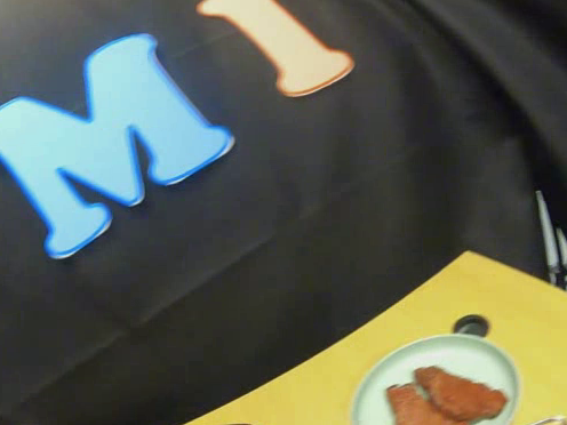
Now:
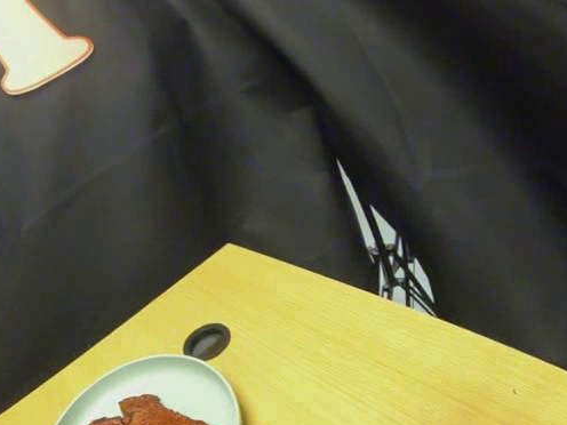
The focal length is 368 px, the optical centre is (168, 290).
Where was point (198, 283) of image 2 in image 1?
[450, 280]
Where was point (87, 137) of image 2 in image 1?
[357, 143]
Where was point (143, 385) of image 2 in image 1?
[433, 359]
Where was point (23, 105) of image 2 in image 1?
[298, 106]
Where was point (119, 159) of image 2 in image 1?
[383, 166]
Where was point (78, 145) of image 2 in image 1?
[351, 149]
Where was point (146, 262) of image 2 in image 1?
[397, 259]
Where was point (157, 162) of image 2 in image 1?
[410, 173]
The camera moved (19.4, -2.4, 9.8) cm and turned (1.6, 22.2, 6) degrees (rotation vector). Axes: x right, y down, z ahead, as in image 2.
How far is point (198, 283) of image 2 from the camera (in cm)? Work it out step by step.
In image 1: (450, 280)
Lens distortion: too large to triangulate
Depth by eye ≈ 49.2 cm
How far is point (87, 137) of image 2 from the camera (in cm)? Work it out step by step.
In image 1: (357, 143)
Lens distortion: too large to triangulate
Depth by eye ≈ 50.6 cm
